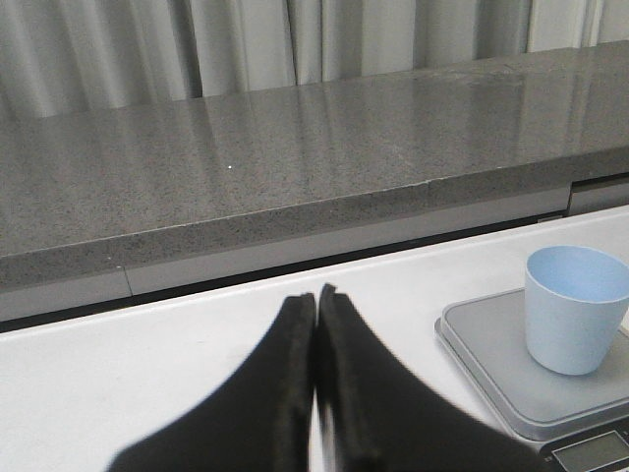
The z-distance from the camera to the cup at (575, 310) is 35.1 centimeters.
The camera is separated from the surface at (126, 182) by 67.0 centimeters.
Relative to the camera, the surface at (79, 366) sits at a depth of 49.1 centimeters.
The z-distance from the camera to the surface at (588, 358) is 37.4 centimeters.
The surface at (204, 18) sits 101.6 centimeters from the camera.
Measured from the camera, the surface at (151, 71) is 105.6 centimeters away.
